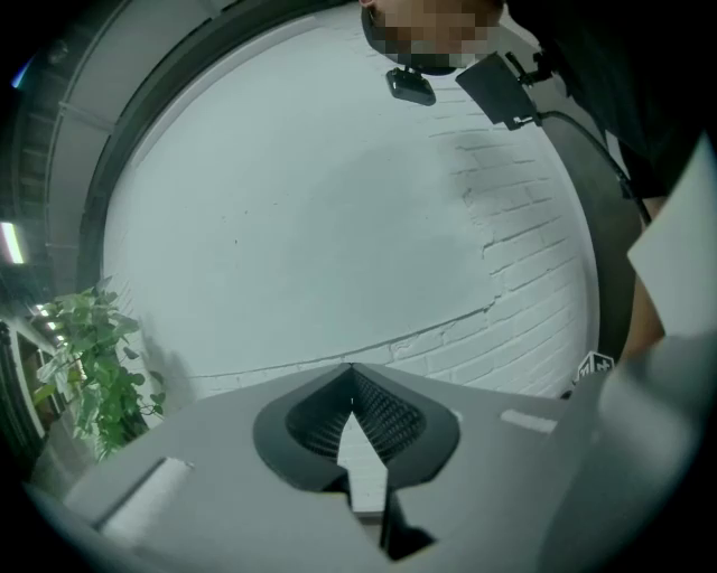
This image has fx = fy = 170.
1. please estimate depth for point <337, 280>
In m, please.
Point <337, 280> has a depth from the camera of 0.368 metres.
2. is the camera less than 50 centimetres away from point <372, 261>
yes
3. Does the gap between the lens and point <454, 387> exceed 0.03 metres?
yes
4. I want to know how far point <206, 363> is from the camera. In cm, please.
The distance from the camera to point <206, 363> is 45.8 centimetres.
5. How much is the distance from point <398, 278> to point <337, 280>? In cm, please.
The vector from point <398, 278> to point <337, 280> has a length of 13.0 centimetres.
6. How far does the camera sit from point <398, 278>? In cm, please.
The estimated depth of point <398, 278> from the camera is 35.0 centimetres.
